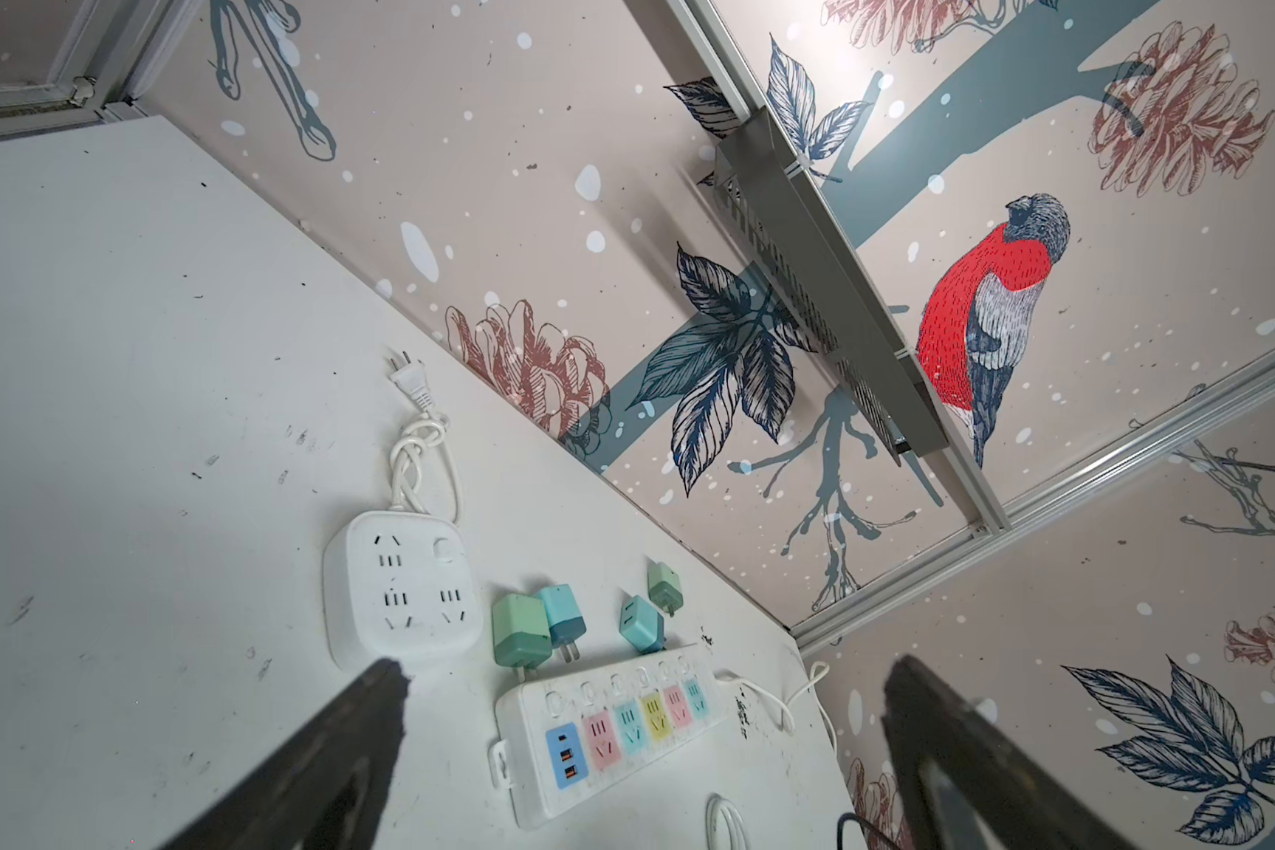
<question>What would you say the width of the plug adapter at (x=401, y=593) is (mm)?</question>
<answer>97 mm</answer>
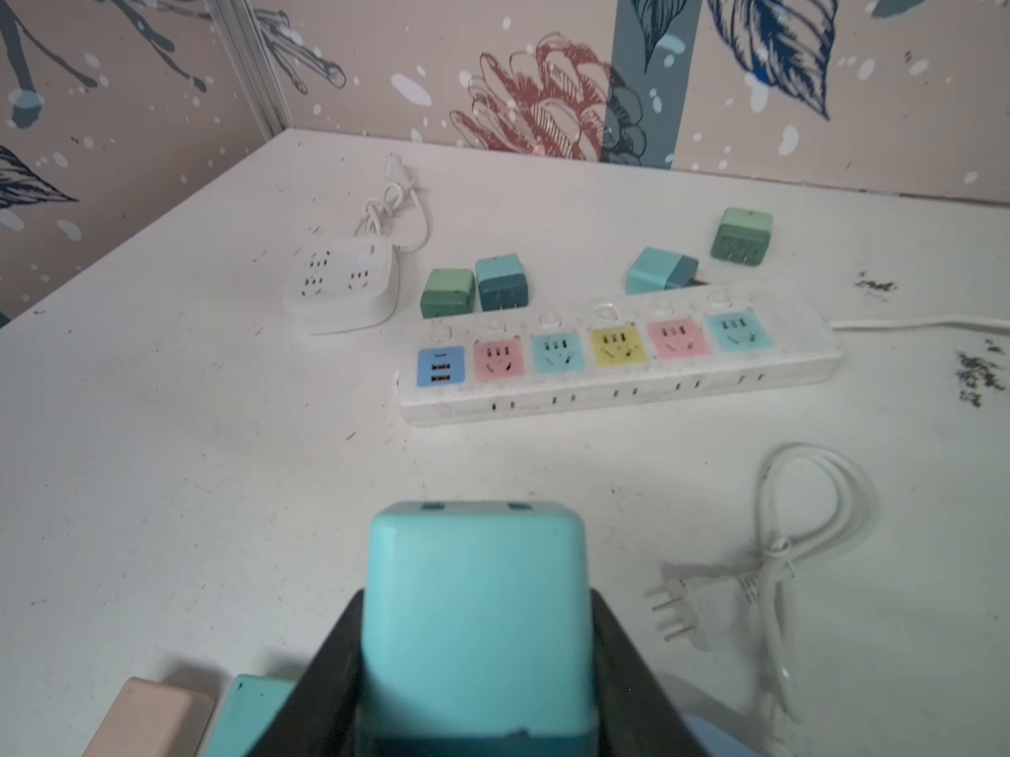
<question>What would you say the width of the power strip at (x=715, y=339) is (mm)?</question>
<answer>79 mm</answer>
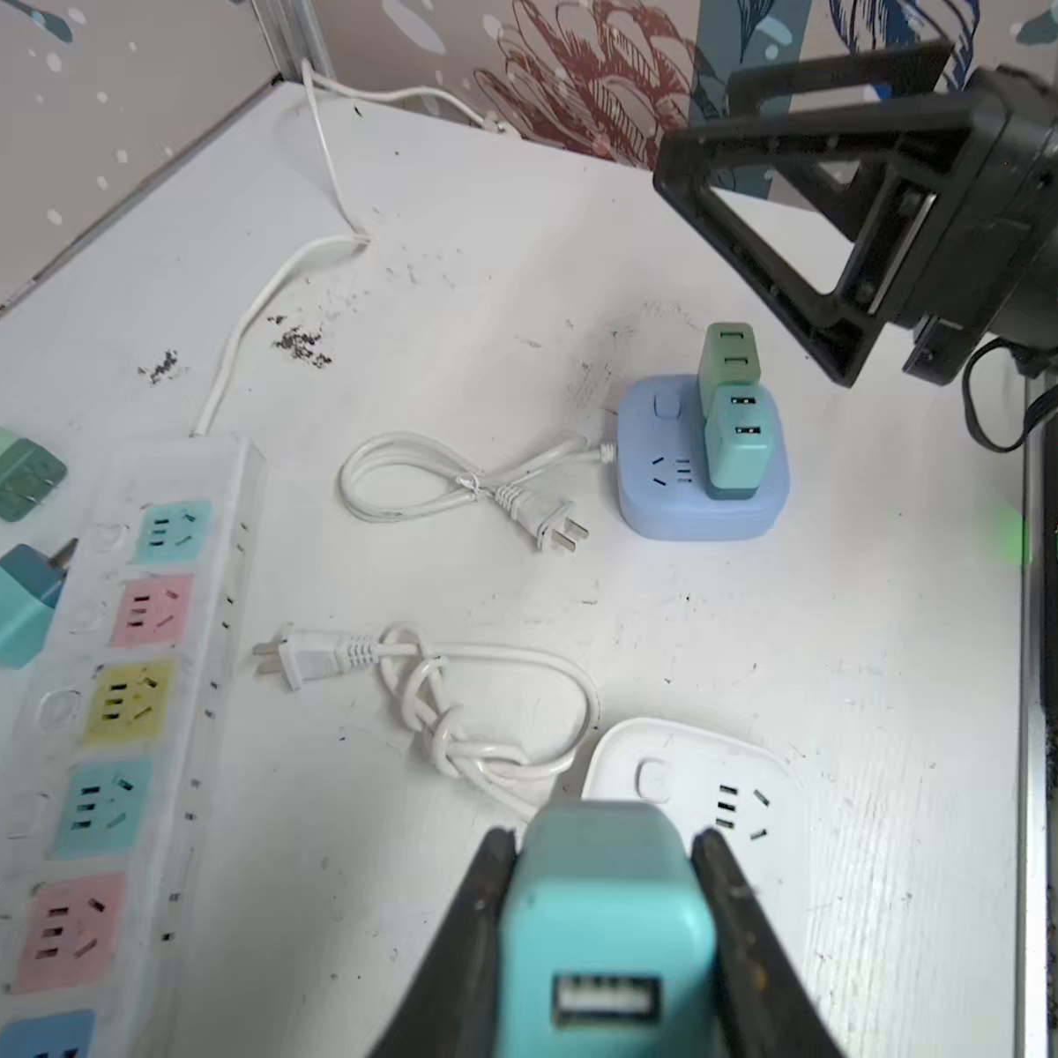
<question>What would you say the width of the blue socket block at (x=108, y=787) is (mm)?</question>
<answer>34 mm</answer>
